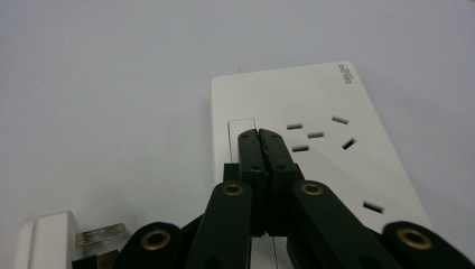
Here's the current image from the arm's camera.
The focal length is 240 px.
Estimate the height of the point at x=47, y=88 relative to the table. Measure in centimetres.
Its height is 0.0 cm.
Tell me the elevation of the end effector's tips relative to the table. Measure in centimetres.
The drop is 3.0 cm.
